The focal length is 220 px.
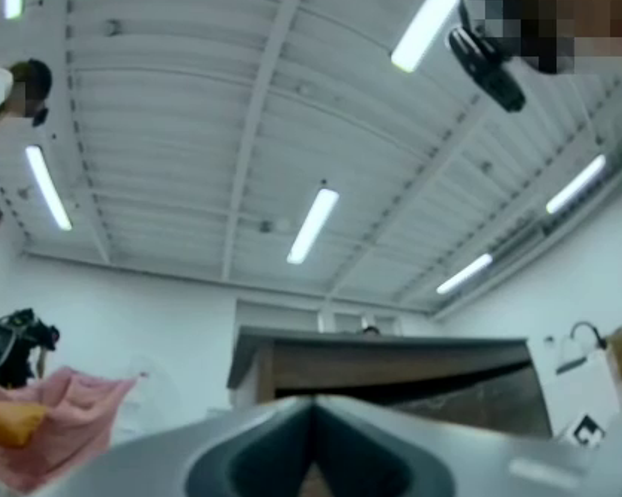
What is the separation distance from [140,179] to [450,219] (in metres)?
3.97

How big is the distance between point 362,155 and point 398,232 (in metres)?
1.36

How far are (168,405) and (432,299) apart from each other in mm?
5342

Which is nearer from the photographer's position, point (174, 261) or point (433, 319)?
point (174, 261)

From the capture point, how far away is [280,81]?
1.68 meters

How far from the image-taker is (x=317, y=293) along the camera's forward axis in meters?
3.88

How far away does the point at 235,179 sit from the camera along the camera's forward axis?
2.14 metres

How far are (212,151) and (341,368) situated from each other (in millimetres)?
2361

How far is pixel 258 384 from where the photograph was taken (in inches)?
7.62

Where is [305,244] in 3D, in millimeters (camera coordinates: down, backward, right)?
(-47, -2675, -62)

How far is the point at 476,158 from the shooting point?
224.9 centimetres

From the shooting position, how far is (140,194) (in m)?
2.26

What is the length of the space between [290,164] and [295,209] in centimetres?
58.4

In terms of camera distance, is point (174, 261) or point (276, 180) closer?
point (276, 180)

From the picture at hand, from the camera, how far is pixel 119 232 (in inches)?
102.53

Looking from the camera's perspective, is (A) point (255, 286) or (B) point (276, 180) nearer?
(B) point (276, 180)

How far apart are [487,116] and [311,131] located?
1669mm

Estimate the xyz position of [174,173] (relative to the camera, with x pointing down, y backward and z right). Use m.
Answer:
(-0.841, -2.167, -1.429)

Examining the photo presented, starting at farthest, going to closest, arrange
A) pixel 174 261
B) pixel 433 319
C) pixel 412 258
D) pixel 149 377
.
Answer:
pixel 433 319 → pixel 412 258 → pixel 174 261 → pixel 149 377

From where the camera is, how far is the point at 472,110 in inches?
71.27

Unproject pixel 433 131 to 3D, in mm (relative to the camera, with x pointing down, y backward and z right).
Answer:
(-1221, -2044, 1221)

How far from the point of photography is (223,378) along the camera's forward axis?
2.56 m

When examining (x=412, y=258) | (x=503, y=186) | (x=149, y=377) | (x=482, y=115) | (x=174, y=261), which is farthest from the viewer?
(x=412, y=258)
